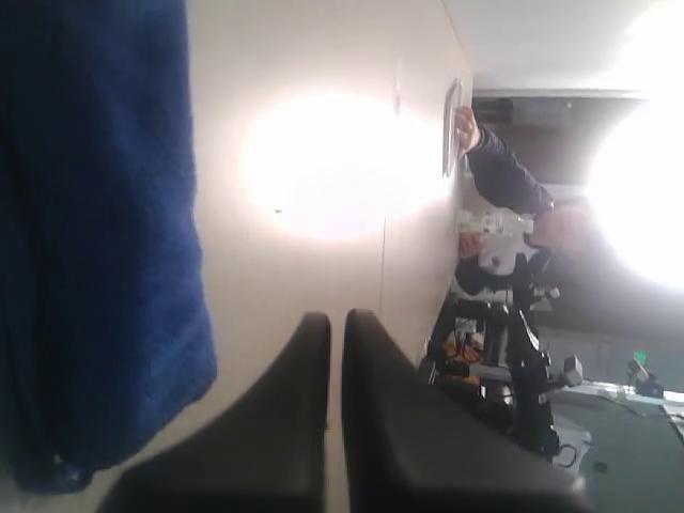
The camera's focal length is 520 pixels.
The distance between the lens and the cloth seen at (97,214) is 13 centimeters.
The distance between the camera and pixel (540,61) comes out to 134 centimeters.
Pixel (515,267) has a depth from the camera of 139 centimeters.
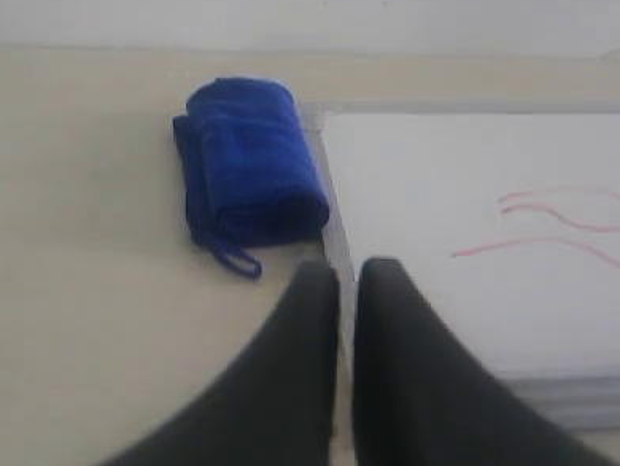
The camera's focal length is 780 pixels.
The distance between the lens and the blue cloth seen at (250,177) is 45 centimeters.
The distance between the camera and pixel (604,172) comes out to 54 centimeters.
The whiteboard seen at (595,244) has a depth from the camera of 47 centimeters.
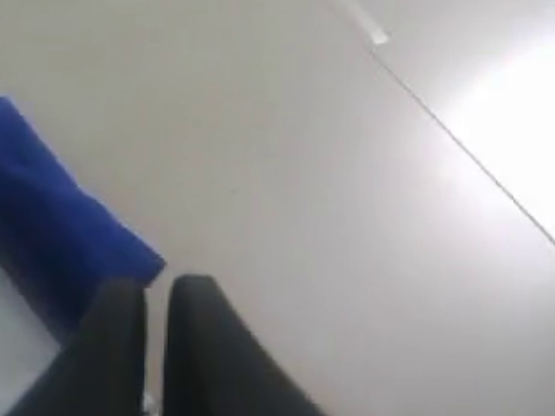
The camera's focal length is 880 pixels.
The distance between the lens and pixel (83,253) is 48 centimeters.
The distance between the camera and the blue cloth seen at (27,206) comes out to 48 centimeters.
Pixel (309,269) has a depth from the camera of 63 centimeters.
